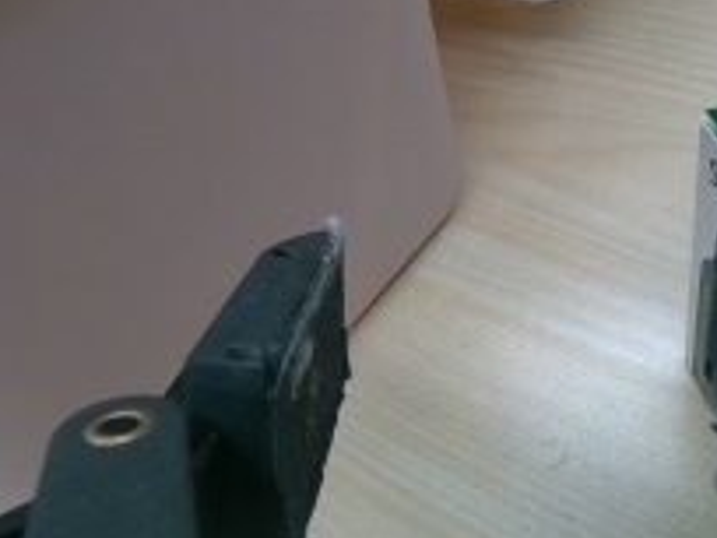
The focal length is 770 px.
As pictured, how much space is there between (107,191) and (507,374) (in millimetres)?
102

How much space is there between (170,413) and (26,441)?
0.282 ft

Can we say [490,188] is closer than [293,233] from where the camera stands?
No

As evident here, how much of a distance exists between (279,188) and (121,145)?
0.039 metres

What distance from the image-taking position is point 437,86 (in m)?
0.196

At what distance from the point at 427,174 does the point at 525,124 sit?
57 millimetres

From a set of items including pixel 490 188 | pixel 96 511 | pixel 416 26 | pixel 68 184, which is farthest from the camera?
pixel 490 188

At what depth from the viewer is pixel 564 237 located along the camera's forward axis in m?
0.210

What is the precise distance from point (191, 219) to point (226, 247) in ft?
0.040

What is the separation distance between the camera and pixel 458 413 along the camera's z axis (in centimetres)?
18.4

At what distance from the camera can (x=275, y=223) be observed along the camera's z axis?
170 millimetres

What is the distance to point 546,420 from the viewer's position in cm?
17.6

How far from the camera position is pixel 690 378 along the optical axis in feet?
0.567

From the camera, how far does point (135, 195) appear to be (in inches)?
5.58

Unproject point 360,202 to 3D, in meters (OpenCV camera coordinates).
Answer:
(0.001, -0.017, 0.189)

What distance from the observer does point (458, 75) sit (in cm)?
27.2

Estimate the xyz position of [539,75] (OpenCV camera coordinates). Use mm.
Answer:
(64, -68, 261)

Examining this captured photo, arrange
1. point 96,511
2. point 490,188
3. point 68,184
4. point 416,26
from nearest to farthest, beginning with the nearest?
point 96,511
point 68,184
point 416,26
point 490,188

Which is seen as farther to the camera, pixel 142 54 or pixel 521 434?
pixel 521 434

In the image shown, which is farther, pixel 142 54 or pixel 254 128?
pixel 254 128

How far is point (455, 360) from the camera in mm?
194

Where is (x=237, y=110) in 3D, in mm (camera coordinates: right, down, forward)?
(-23, -31, 151)

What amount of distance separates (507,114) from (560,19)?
59 mm
